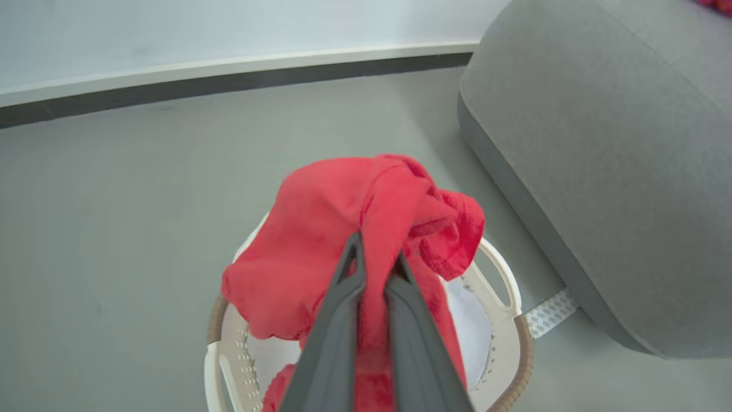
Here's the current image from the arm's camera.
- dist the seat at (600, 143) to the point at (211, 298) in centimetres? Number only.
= 55.7
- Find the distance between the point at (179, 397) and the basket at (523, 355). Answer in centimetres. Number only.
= 40.5
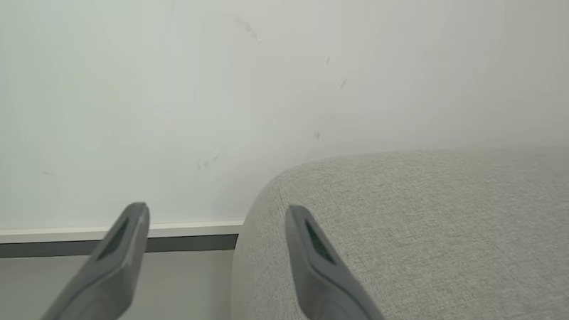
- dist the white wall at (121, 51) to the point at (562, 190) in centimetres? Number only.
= 53.1
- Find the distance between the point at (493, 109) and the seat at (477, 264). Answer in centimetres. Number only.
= 53.7
